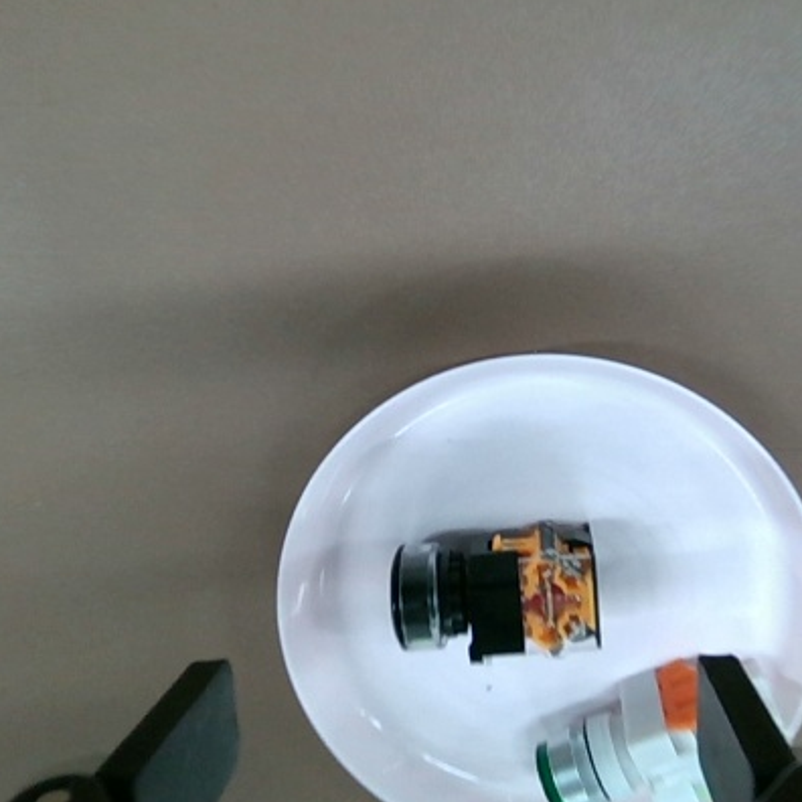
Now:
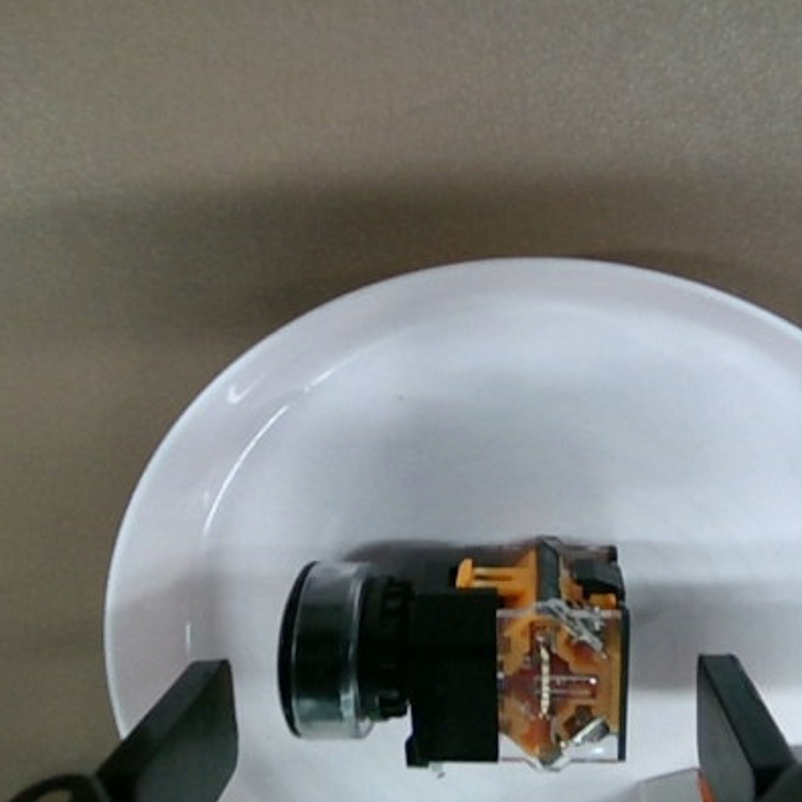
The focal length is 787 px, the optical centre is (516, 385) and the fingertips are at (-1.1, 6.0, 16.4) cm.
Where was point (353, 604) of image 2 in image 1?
[432, 567]
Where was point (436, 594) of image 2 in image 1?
[480, 555]
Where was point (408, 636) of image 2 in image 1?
[466, 581]
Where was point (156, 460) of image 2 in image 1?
[309, 486]
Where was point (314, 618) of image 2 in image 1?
[410, 575]
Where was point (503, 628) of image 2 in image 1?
[522, 569]
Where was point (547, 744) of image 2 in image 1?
[554, 641]
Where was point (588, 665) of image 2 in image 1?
[574, 589]
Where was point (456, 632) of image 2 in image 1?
[495, 575]
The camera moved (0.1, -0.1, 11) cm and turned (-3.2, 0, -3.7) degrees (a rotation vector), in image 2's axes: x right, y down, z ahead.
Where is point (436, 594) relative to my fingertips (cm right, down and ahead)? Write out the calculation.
Match in image 1: (480, 555)
Lens distortion: small
Corrected for the turn = (480, 555) rotated by (3.2, 0, 3.7) degrees = (471, 507)
Disparity in y = 507 − 594 = -87 px
Pixels from centre = 507 − 385 = 122 px
Depth = (focal length × move down − pixels from centre × move ahead) ÷ disparity = (787 × (-0.1) − 122 × 11) ÷ (-87) = (-78.7 − 1342) ÷ (-87) = -1420.7 ÷ (-87) = 16.3 cm
Right of the camera = (x − centre x) × depth ÷ focal length = (436 − 516) × 16.3 ÷ 787 = -1.7 cm
Down from the camera = (y − centre y) × depth ÷ focal length = (594 − 385) × 16.3 ÷ 787 = 4.3 cm
From the fingertips = (right, down, depth) − fingertips = (-1.7, 4.3, 16.3) − (-1.1, 6.0, 16.4) = (-0.6, -1.7, -0.1) cm
Is that point where the fingertips would close? maybe
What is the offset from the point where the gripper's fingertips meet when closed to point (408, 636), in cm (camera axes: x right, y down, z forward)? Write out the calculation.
Match in image 1: (466, 581)
Lens distortion: small
Corrected for the turn = (466, 581) rotated by (3.2, 0, 3.7) degrees = (456, 531)
Disparity in y = 531 − 636 = -105 px
Pixels from centre = 531 − 385 = 146 px
Depth = (focal length × move down − pixels from centre × move ahead) ÷ disparity = (787 × (-0.1) − 146 × 11) ÷ (-105) = (-78.7 − 1606) ÷ (-105) = -1684.7 ÷ (-105) = 16.0 cm
Right of the camera = (x − centre x) × depth ÷ focal length = (408 − 516) × 16.0 ÷ 787 = -2.2 cm
Down from the camera = (y − centre y) × depth ÷ focal length = (636 − 385) × 16.0 ÷ 787 = 5.1 cm
From the fingertips = (right, down, depth) − fingertips = (-2.2, 5.1, 16.0) − (-1.1, 6.0, 16.4) = (-1.1, -0.9, -0.4) cm
Is that point where the fingertips would close? yes
